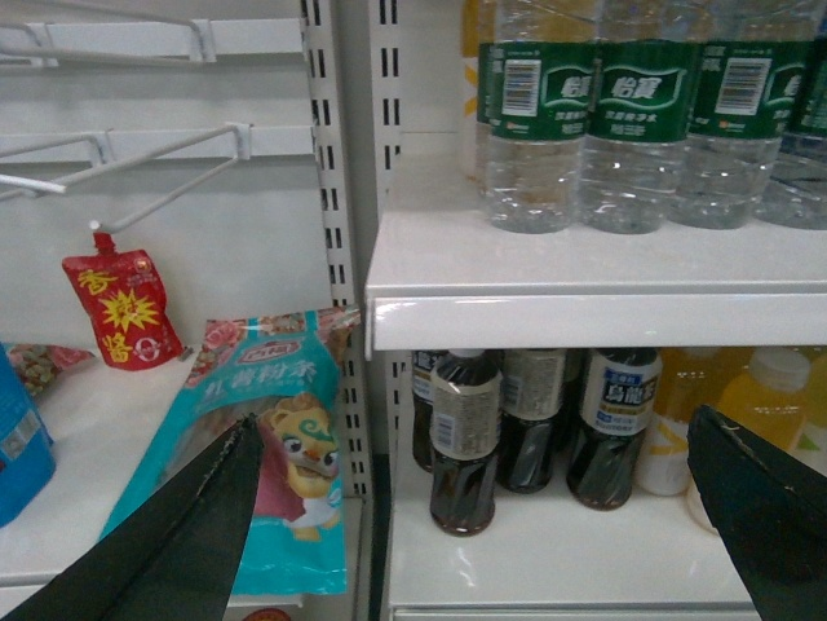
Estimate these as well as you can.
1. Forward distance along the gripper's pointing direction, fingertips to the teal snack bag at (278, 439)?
27.7 centimetres
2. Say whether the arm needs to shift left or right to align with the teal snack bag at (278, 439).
Left
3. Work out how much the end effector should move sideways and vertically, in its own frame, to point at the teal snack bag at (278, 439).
13.9 centimetres left, 26.0 centimetres down
